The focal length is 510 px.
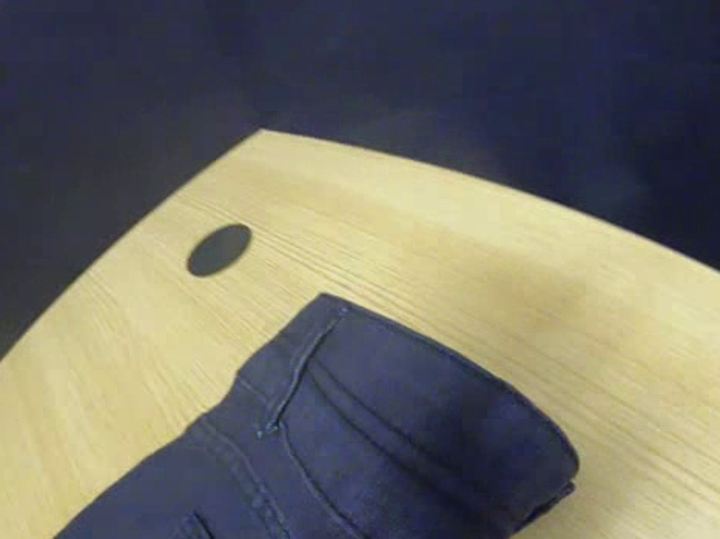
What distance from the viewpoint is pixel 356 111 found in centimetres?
54.5

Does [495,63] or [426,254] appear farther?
[495,63]

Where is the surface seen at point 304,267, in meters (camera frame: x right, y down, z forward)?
(-0.035, -0.002, 0.311)

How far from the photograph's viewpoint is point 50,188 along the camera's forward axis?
35.3cm

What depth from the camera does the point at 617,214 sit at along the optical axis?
2.302ft

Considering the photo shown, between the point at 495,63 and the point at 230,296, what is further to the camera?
the point at 495,63

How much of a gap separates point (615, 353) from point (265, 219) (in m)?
0.261

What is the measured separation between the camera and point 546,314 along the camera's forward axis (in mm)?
233

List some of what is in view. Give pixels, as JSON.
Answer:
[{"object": "jeans", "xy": [339, 478]}]

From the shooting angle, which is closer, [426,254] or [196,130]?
[426,254]

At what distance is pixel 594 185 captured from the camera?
2.184 feet

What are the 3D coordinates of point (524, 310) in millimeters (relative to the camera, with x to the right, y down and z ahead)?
(83, 20, 239)

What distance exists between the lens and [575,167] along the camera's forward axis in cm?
64.6

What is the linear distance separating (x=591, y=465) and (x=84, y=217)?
425mm

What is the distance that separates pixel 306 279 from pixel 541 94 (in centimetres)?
45.9

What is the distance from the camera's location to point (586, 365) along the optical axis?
20.5 cm

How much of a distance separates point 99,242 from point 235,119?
0.180 metres

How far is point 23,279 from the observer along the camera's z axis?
366 mm
